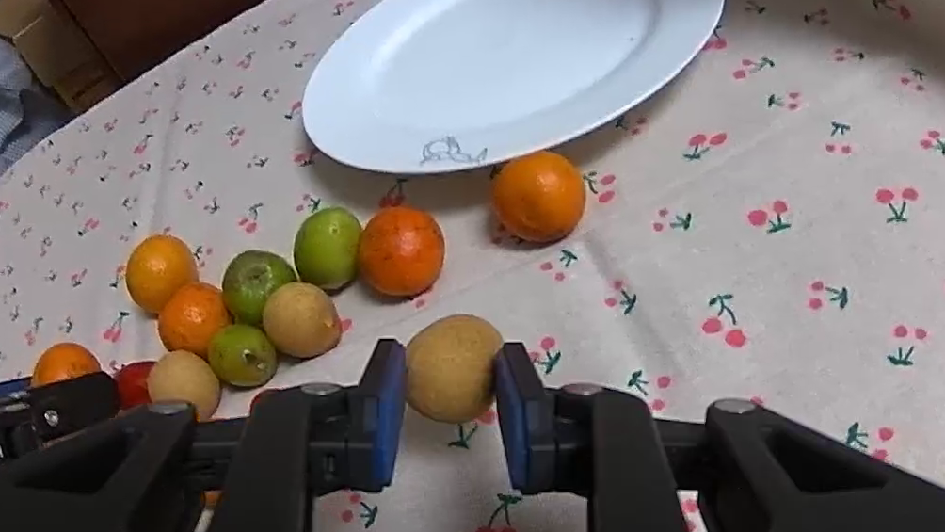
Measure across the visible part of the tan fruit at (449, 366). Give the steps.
Real span ≈ 2.4 cm
Edges: (439, 422), (459, 315)
Apparent span = √((459 - 439)² + (422 - 315)²) = 109 px
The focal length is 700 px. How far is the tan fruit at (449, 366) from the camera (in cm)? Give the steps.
Depth = focal length × real span / apparent span = 700 × 2.4 / 109 = 15.4 cm
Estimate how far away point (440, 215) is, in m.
0.274
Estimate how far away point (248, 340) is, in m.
0.239
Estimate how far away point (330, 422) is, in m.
0.103
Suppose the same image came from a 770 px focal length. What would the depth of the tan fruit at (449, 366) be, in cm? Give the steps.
Depth = focal length × real span / apparent span = 770 × 2.4 / 109 = 17.0 cm
